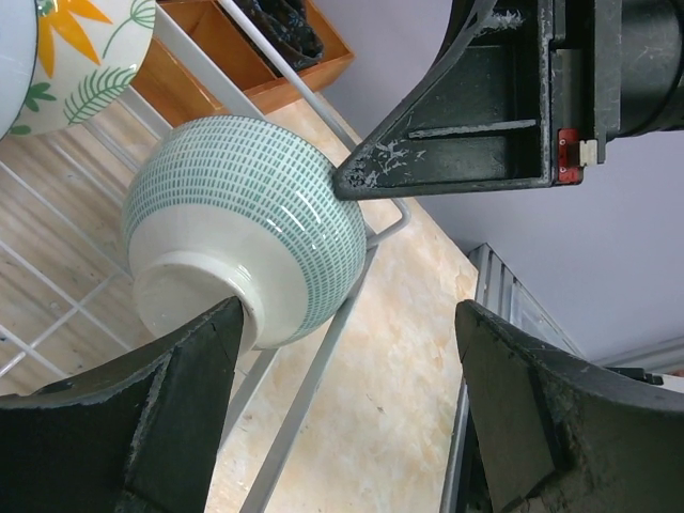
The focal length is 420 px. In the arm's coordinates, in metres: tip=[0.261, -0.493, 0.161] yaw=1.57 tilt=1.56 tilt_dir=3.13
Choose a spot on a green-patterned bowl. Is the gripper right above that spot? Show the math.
Green-patterned bowl: pixel (233, 213)
Where the gripper would land: (295, 346)
Gap right in the image ≈ -0.047 m
Gap up in the image ≈ 0.025 m
Image right, in the arm's axes = (cos(yaw), sin(yaw)) = (cos(1.57), sin(1.57)) = (0.001, 1.000)
Image up, in the arm's axes = (-sin(yaw), cos(yaw)) = (-1.000, 0.001)
Move = gap right × image right + gap up × image up = -0.047 × (0.001, 1.000) + 0.025 × (-1.000, 0.001) = (-0.025, -0.047) m
Goal = tip + move = (0.261, -0.493) + (-0.025, -0.047) = (0.236, -0.540) m
Distance to move = √((-0.025)² + (-0.047)²) = 0.053 m
Lined up (within 0.02 m)? 0.053 ≥ 0.02, so no
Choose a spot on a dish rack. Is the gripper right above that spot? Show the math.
Dish rack: pixel (70, 289)
Where the gripper would land: (295, 346)
Gap right in the image ≈ -0.083 m
Gap up in the image ≈ 0.047 m
Image right, in the arm's axes = (cos(yaw), sin(yaw)) = (cos(1.57), sin(1.57)) = (0.001, 1.000)
Image up, in the arm's axes = (-sin(yaw), cos(yaw)) = (-1.000, 0.001)
Move = gap right × image right + gap up × image up = -0.083 × (0.001, 1.000) + 0.047 × (-1.000, 0.001) = (-0.047, -0.083) m
Goal = tip + move = (0.261, -0.493) + (-0.047, -0.083) = (0.214, -0.576) m
Distance to move = √((-0.047)² + (-0.083)²) = 0.095 m
Lined up (within 0.02 m)? 0.095 ≥ 0.02, so no
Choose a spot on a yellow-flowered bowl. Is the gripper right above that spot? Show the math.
Yellow-flowered bowl: pixel (93, 42)
Where the gripper would land: (295, 346)
Gap right in the image ≈ -0.115 m
Gap up in the image ≈ 0.095 m
Image right, in the arm's axes = (cos(yaw), sin(yaw)) = (cos(1.57), sin(1.57)) = (0.001, 1.000)
Image up, in the arm's axes = (-sin(yaw), cos(yaw)) = (-1.000, 0.001)
Move = gap right × image right + gap up × image up = -0.115 × (0.001, 1.000) + 0.095 × (-1.000, 0.001) = (-0.095, -0.115) m
Goal = tip + move = (0.261, -0.493) + (-0.095, -0.115) = (0.166, -0.608) m
Distance to move = √((-0.095)² + (-0.115)²) = 0.149 m
Lined up (within 0.02 m)? 0.149 ≥ 0.02, so no
